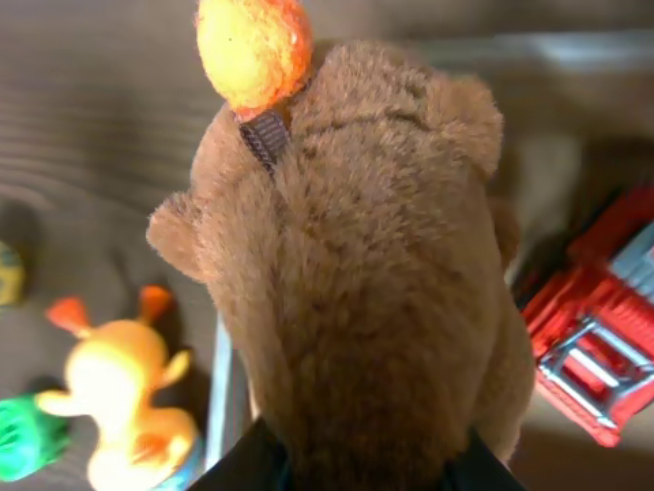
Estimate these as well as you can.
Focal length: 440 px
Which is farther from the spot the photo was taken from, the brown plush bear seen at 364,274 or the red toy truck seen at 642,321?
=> red toy truck
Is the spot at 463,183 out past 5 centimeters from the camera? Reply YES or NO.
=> YES.
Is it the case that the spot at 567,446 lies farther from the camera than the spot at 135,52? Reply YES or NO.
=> NO.
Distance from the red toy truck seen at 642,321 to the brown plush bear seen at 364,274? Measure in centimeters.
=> 10.9
